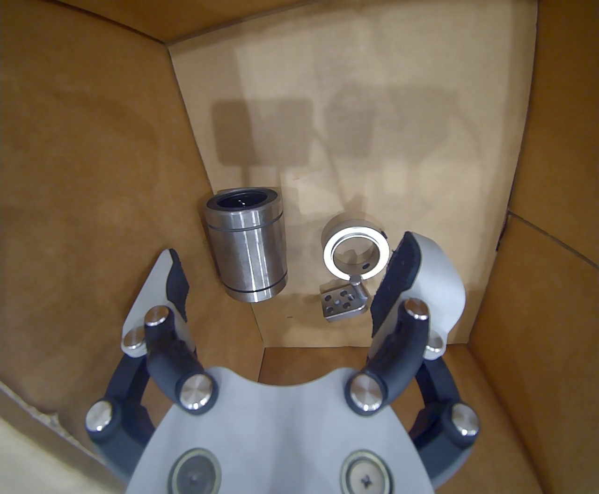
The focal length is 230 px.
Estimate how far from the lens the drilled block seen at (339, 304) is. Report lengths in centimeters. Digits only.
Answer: 19.2
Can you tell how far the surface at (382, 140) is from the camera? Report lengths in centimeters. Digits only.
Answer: 14.4
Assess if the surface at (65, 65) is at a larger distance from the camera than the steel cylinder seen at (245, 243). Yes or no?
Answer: No.
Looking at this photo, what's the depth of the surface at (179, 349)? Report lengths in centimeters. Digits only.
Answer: 6.9
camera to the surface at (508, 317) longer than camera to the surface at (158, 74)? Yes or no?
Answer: Yes.
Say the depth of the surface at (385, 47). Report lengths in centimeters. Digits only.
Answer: 12.0
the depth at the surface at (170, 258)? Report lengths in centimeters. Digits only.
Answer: 10.9
